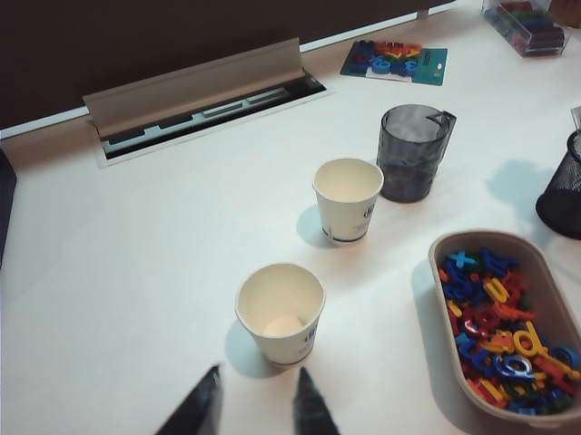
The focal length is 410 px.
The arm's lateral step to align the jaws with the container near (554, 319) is 24 cm right.
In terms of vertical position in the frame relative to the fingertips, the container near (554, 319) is further up.
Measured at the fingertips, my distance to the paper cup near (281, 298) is 30 cm.
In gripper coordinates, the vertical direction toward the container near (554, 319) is down.
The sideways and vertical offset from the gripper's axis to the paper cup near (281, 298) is 1 cm left and 18 cm down.
